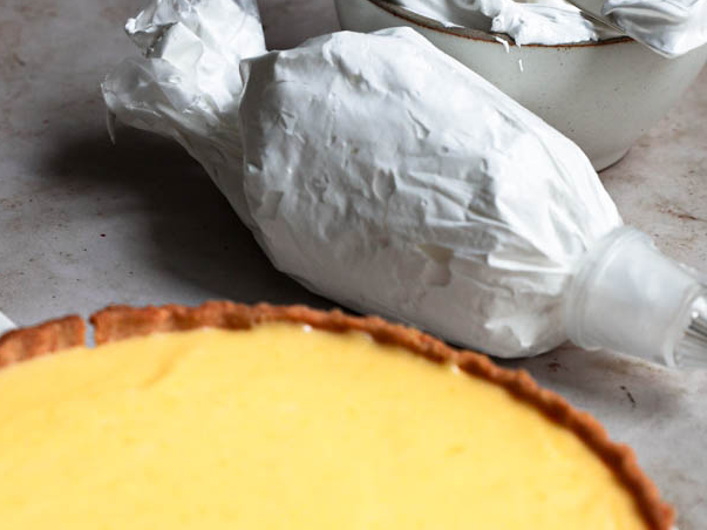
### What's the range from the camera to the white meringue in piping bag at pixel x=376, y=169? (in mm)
867 millimeters.

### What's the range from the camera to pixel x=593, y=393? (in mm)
889 millimeters.

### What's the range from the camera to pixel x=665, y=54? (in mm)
914 millimeters.

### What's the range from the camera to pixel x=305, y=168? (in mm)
880 millimeters.

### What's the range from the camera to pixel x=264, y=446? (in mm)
766 millimeters.

